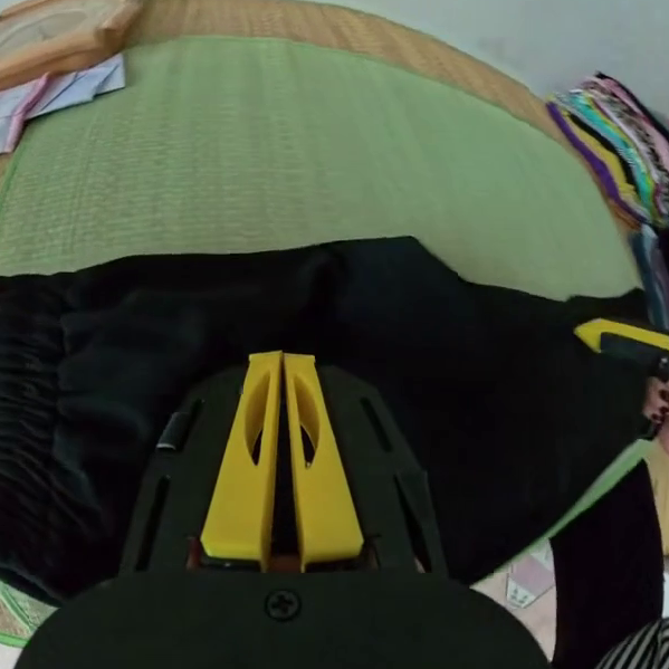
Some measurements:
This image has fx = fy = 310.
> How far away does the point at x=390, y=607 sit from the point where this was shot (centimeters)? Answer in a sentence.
The z-distance from the camera to the point at x=390, y=607 is 4 centimeters.
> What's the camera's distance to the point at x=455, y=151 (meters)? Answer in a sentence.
The camera is separated from the point at x=455, y=151 by 0.56 meters.
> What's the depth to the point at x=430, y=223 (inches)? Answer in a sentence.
In this image, the depth of the point at x=430, y=223 is roughly 19 inches.
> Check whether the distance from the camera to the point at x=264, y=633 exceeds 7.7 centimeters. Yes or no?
no
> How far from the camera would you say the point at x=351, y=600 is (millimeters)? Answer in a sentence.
Relative to the camera, the point at x=351, y=600 sits at a depth of 44 millimeters.
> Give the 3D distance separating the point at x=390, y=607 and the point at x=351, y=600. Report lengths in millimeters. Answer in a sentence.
Going straight from the point at x=390, y=607 to the point at x=351, y=600 covers 8 millimeters.
